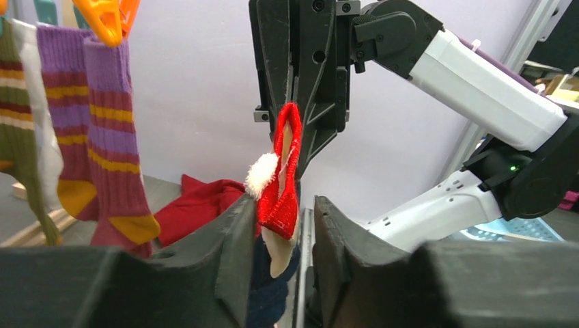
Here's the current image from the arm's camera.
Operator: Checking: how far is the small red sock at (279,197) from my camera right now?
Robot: 0.133 m.
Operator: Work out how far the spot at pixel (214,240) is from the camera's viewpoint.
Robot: 0.086 m.
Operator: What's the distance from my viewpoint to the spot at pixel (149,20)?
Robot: 0.616 m.
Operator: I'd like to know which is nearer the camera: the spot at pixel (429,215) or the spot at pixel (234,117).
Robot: The spot at pixel (429,215).
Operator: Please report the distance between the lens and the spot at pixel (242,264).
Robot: 0.108 m.
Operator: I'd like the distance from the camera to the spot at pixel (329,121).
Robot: 0.227 m.
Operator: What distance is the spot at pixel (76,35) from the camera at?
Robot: 0.269 m.
